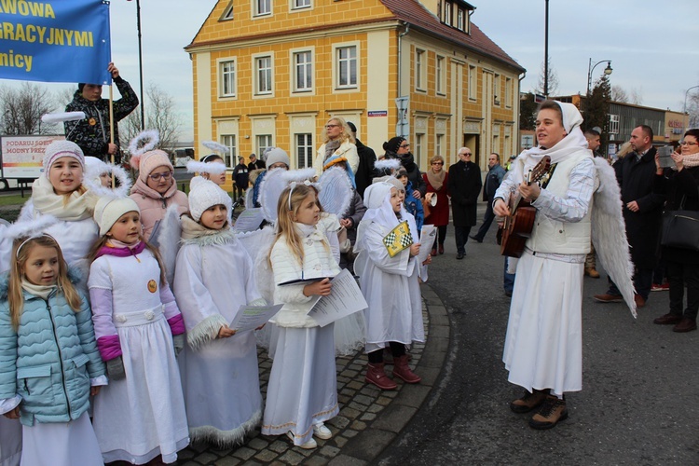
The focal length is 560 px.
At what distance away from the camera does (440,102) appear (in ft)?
100

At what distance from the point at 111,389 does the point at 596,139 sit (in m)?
7.61

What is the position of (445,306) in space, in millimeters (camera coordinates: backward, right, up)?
(-7633, 1306, -990)

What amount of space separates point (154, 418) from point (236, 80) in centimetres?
2980

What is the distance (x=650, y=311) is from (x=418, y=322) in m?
3.82

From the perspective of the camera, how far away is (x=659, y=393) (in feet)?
15.4

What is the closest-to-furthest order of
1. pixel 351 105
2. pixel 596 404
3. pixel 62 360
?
pixel 62 360
pixel 596 404
pixel 351 105

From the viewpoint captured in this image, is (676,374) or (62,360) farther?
(676,374)

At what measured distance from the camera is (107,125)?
5.20 meters

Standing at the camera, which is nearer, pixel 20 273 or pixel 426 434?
pixel 20 273

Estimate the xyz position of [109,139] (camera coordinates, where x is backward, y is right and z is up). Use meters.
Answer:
(-5.15, -2.19, 0.86)

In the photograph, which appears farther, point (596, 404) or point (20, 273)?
point (596, 404)

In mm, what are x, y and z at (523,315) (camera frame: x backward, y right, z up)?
(-4215, 1299, -617)

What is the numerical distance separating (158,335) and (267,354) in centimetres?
234

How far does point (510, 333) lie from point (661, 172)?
3804 mm

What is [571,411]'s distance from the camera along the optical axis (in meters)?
4.43

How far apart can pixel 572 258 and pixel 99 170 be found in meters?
3.50

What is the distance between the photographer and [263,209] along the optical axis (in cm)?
475

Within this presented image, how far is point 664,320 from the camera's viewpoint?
655 cm

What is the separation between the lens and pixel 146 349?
10.8ft

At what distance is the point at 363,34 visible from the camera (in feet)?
88.7

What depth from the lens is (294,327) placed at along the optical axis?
386cm

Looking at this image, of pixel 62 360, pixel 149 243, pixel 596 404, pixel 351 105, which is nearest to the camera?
pixel 62 360
